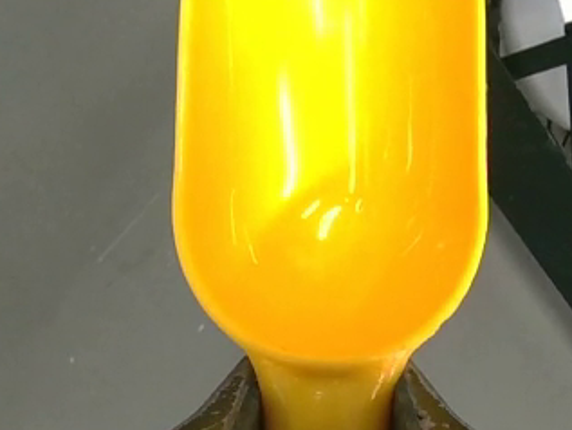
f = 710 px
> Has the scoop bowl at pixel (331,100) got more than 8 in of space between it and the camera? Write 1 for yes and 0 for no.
0
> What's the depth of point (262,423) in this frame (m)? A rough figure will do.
about 0.11 m
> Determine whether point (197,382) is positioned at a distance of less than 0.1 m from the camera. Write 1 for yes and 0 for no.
0
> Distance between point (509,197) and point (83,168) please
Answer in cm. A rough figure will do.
about 20 cm
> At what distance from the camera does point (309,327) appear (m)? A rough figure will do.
about 0.11 m
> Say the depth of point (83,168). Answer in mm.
about 274 mm
